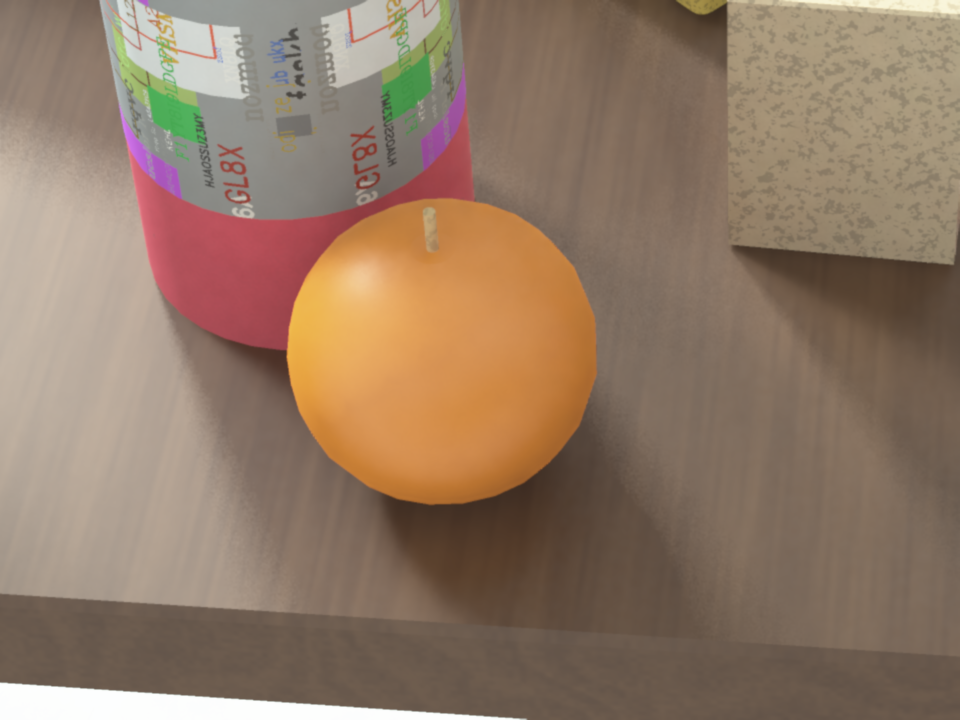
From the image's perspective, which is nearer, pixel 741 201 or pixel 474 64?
pixel 741 201

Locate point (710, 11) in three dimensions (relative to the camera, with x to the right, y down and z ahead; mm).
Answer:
(56, -85, 773)

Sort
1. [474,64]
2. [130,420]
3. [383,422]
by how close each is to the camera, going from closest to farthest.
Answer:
[383,422]
[130,420]
[474,64]

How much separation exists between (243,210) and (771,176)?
0.387 ft

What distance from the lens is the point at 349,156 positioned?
26.22 inches

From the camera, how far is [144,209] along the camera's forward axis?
70.3 centimetres

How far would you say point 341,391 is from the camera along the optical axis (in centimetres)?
63.6

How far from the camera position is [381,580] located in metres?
0.656

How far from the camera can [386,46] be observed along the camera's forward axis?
652mm

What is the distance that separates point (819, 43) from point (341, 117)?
0.337 feet

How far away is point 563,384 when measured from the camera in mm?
640

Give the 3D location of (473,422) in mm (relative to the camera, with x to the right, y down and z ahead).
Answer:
(-1, 12, 632)

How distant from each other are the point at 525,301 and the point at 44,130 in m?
0.175

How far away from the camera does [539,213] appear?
0.730m

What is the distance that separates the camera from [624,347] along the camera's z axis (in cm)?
69.9

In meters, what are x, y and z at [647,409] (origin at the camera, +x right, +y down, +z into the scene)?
(0.036, 0.011, 0.685)

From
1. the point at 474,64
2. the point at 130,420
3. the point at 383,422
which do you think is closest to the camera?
the point at 383,422

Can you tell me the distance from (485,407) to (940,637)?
0.103 metres

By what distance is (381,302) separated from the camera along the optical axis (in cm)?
63.3

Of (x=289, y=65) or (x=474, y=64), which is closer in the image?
(x=289, y=65)

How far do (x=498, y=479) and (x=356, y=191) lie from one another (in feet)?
0.240

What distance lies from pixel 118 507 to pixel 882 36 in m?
0.190

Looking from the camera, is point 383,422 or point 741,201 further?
point 741,201
